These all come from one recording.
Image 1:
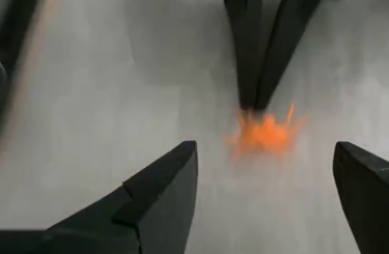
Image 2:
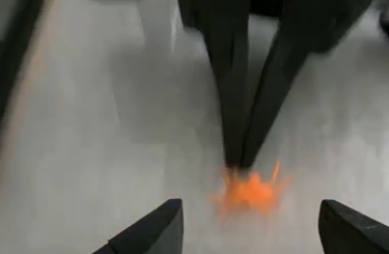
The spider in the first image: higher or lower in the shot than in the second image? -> higher
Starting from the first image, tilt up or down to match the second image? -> up
